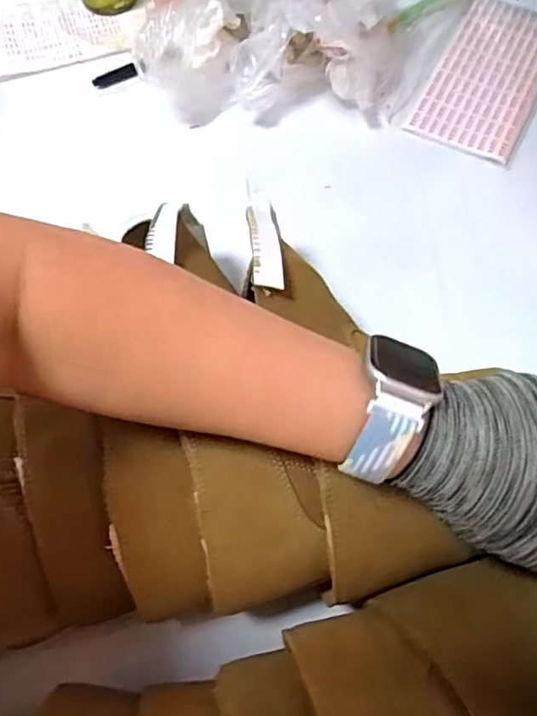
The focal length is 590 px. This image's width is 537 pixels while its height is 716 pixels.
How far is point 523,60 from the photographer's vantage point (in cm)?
62.6

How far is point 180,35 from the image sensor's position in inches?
22.43

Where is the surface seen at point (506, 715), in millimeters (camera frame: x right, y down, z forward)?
(113, 169, 279)

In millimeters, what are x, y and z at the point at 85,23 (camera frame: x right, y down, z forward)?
(-210, -386, 680)

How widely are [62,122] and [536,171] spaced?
0.491 meters

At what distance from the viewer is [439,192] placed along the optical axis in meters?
0.560

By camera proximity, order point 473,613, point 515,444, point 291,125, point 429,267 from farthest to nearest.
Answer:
point 291,125
point 429,267
point 473,613
point 515,444

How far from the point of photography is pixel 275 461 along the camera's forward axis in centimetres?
32.3

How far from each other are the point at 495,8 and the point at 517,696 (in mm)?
701

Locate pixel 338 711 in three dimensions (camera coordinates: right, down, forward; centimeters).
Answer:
(3.3, 16.7, 28.2)

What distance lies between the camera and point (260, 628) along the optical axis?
1.346 ft

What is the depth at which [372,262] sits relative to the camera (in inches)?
21.59

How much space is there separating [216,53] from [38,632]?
0.549 m

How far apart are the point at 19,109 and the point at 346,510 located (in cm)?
55.5

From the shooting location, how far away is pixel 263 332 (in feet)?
0.927

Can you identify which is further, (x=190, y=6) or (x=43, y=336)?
(x=190, y=6)

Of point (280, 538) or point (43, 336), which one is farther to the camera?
point (280, 538)

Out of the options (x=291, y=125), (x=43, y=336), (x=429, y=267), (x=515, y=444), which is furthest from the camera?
(x=291, y=125)

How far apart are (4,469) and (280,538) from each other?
157 millimetres

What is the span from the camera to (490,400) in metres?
0.301

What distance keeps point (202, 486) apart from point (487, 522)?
145mm

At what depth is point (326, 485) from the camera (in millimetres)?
321
